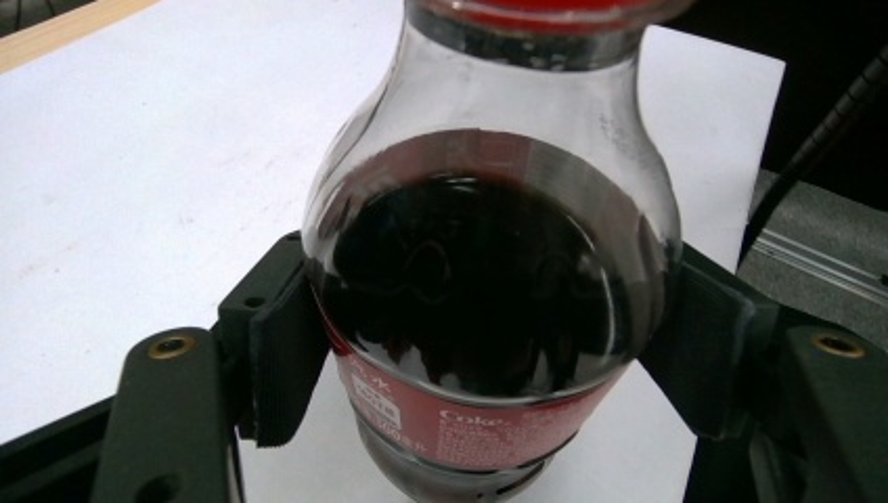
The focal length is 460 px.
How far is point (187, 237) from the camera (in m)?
0.244
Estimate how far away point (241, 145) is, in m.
0.290
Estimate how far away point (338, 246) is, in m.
0.074
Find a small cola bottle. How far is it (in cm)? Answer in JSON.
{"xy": [491, 237], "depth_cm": 6.5}
